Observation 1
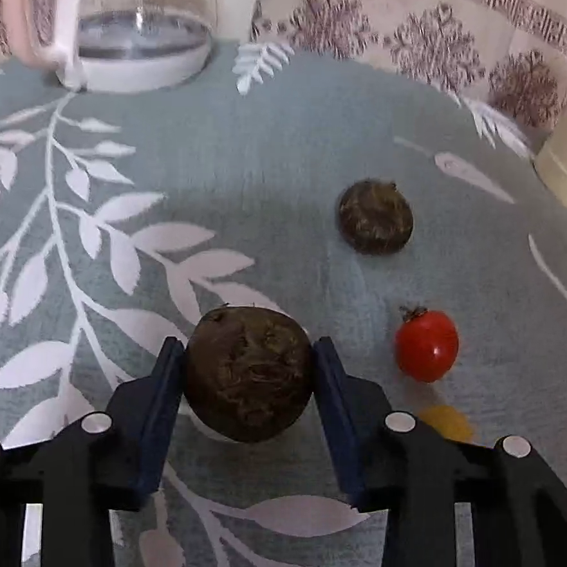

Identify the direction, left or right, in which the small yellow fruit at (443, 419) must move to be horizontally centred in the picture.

Left.

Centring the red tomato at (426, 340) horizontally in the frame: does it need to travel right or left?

Left.

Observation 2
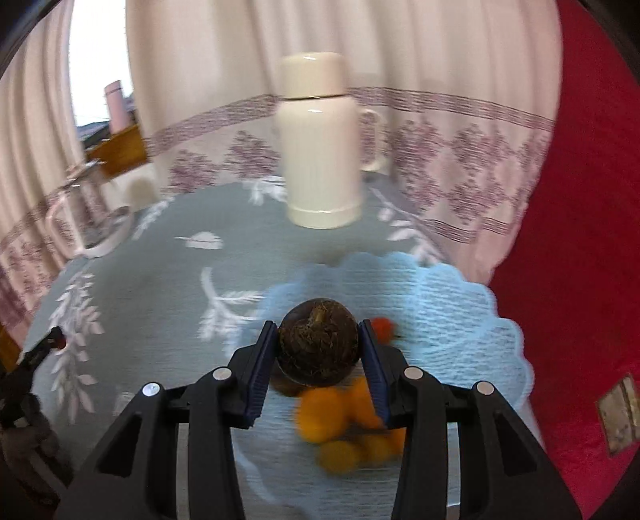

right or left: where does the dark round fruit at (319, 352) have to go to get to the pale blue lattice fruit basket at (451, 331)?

Right.

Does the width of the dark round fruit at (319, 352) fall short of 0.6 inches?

No.

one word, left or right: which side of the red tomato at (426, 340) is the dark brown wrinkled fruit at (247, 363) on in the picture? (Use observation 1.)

Left.

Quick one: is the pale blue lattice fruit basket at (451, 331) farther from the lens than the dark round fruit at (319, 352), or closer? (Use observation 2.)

Farther.

